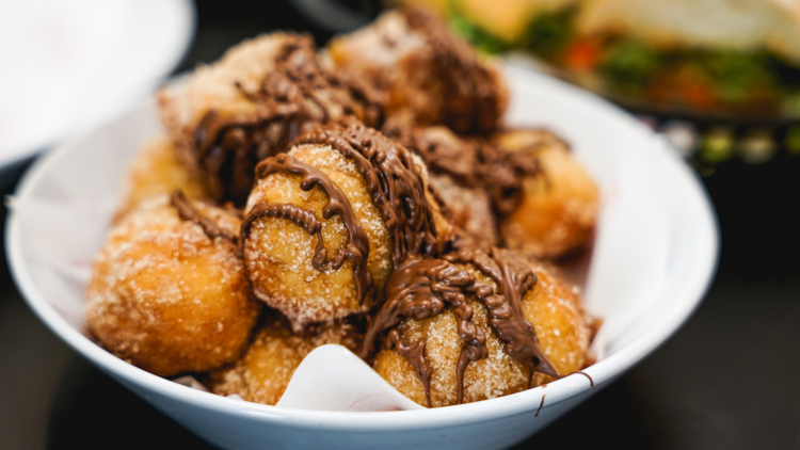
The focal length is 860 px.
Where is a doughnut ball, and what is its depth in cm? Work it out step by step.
Position in the image: (497, 367)
Edge pixels: (384, 378), (585, 318)
Apparent size = √((585 - 384)² + (378 - 318)²) = 210 px
Actual size ≈ 4.7 cm
Depth = focal length · actual size / apparent size = 860 · 4.7 / 210 = 19.2 cm
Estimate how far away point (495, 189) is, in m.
0.26
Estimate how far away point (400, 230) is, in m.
0.20
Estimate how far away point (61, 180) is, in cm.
26.5
